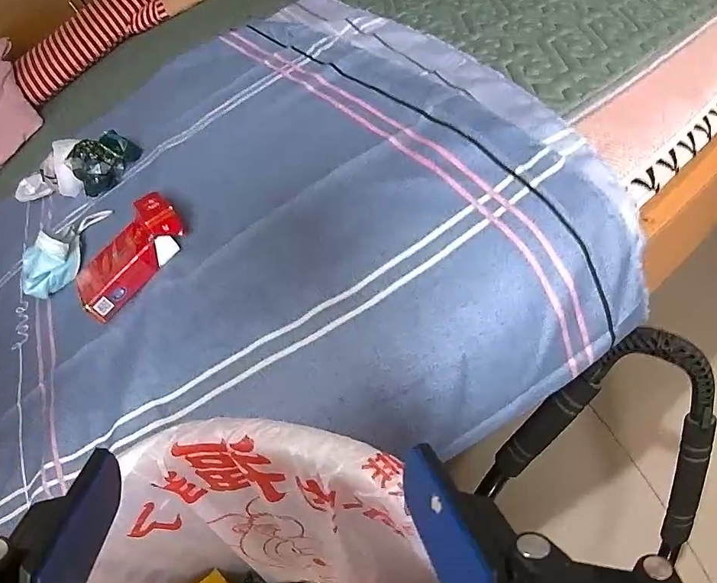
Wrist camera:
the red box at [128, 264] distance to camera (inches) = 12
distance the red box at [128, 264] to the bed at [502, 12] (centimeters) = 45
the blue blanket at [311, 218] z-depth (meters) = 0.31
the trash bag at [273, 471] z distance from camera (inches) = 7
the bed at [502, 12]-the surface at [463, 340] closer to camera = surface at [463, 340]
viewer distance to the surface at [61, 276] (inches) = 14
